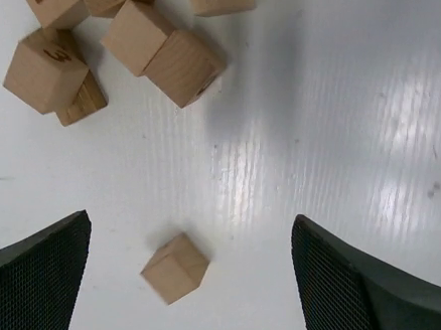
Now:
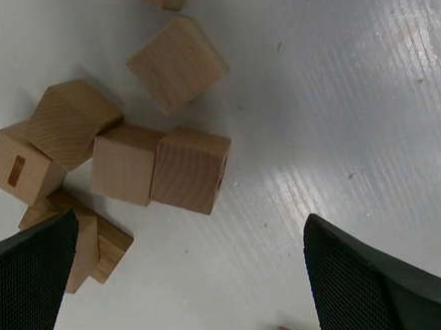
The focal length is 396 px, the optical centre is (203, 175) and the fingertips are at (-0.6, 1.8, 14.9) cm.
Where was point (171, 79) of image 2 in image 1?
out of view
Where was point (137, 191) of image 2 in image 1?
[136, 60]
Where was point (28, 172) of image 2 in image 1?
out of view
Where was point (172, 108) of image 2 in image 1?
[199, 10]
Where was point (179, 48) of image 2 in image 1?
out of view
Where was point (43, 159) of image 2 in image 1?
out of view
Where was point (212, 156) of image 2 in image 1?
[209, 64]
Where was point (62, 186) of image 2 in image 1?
[73, 30]
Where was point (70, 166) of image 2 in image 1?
[94, 12]
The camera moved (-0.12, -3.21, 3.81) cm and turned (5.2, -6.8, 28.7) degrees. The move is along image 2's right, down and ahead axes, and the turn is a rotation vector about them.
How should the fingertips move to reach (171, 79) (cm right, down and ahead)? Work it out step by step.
Match in image 1: out of view, so can't triangulate
Depth ≈ 16.4 cm
Right of the camera = (x - centre x) × depth / focal length = (171 - 203) × 16.4 / 396 = -1.3 cm
Down from the camera = (y - centre y) × depth / focal length = (79 - 175) × 16.4 / 396 = -4.0 cm
From the fingertips = (right, down, depth) - fingertips = (-1.3, -4.0, 16.4) - (-0.6, 1.8, 14.9) = (-0.7, -5.8, 1.5) cm
Between the fingers? no
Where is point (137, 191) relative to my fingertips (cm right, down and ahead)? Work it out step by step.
Match in image 1: (136, 60)
Lens distortion: small
Without the rotation = (136, 60) rotated by (-5.2, 6.8, -28.7) degrees = (146, 131)
Disparity in y = 131 - 191 = -60 px
Pixels from centre = 131 - 175 = -44 px
Depth = (focal length × move down - pixels from centre × move ahead) / disparity = (396 × (-3.21) - (-44) × 3.81) / (-60) = (-1271.16 - (-167.64)) / (-60) = -1103.52 / (-60) = 18.4 cm
Right of the camera = (x - centre x) × depth / focal length = (137 - 203) × 18.4 / 396 = -3.1 cm
Down from the camera = (y - centre y) × depth / focal length = (191 - 175) × 18.4 / 396 = 0.7 cm
From the fingertips = (right, down, depth) - fingertips = (-3.1, 0.7, 18.4) - (-0.6, 1.8, 14.9) = (-2.5, -1.1, 3.5) cm
Between the fingers? no
